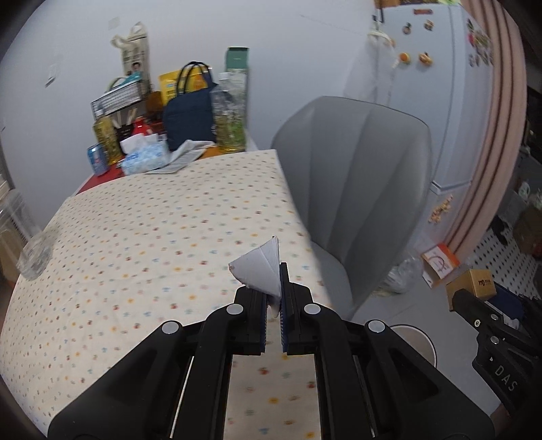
1. Can you estimate how far the surface at (442, 202) is from the surface at (406, 309)?
22.6 inches.
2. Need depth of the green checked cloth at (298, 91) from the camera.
There isn't a green checked cloth in this view.
3. Is the camera more than 10 inches away from the blue can?
Yes.
4. Which is nearer to us in this shot, the navy bag or the surface at (232, 309)?
The surface at (232, 309).
5. Find the distance between the surface at (172, 259) and the surface at (150, 84).
34.5 inches.
